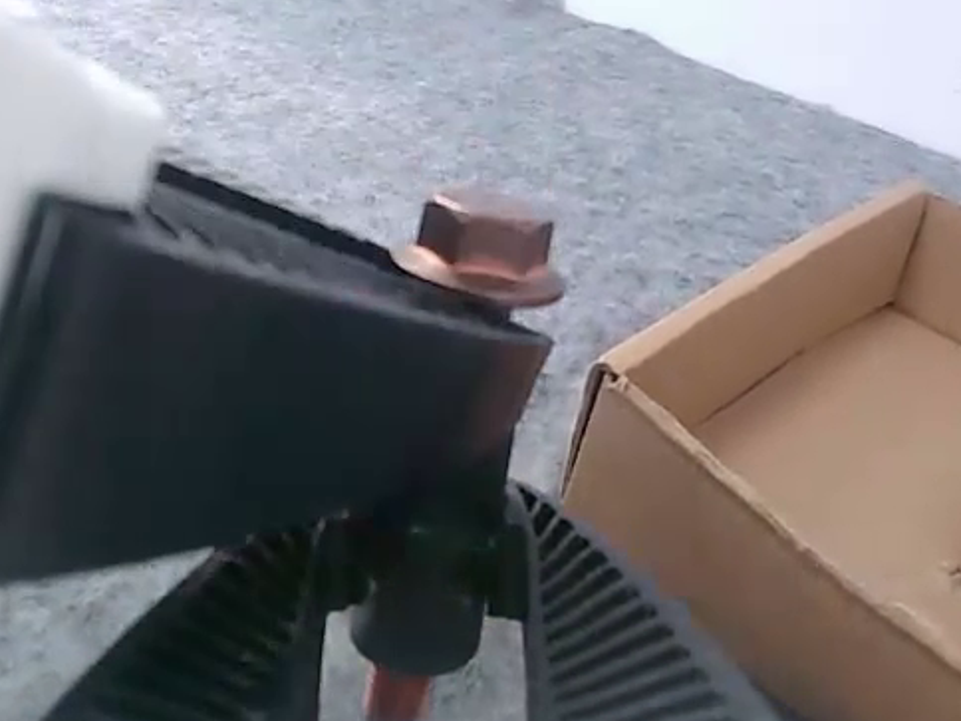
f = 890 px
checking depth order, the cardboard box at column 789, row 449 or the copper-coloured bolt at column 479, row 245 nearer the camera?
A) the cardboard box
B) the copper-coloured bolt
B
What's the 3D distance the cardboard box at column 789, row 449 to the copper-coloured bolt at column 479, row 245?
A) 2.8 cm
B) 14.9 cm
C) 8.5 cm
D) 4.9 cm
B
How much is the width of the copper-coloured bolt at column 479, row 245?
1.6 cm
